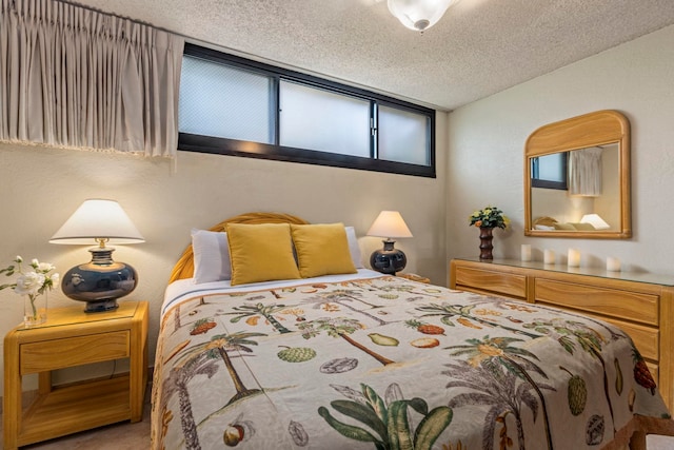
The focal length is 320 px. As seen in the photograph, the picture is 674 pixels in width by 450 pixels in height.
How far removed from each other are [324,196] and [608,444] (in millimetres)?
2418

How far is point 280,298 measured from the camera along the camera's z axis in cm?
165

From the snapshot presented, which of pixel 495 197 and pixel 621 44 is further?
pixel 495 197

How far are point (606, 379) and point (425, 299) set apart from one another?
73cm

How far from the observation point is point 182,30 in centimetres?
226

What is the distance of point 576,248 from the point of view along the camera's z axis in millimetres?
2709

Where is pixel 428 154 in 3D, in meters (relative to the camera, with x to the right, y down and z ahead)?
(1.11, -0.86, 3.83)

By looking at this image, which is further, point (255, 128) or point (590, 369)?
point (255, 128)

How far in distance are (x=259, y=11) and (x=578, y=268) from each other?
3058mm

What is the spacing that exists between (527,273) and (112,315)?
2917 millimetres

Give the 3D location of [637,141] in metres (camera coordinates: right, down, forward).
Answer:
(2.23, -0.62, 2.34)

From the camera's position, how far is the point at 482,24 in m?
2.16

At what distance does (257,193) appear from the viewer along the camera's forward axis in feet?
8.70

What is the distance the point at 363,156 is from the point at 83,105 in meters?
2.29

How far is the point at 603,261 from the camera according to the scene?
8.31 feet

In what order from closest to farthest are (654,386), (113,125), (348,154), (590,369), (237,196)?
(590,369), (654,386), (113,125), (237,196), (348,154)

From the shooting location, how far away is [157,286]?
2.25 m

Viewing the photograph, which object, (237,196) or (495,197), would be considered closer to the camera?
(237,196)

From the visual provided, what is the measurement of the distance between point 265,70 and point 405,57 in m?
1.19

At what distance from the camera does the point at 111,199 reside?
212 cm

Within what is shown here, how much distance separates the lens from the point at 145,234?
2.23 metres

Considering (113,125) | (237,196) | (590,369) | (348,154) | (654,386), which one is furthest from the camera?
(348,154)

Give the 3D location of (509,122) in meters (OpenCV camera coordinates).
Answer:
(1.75, -1.04, 3.20)
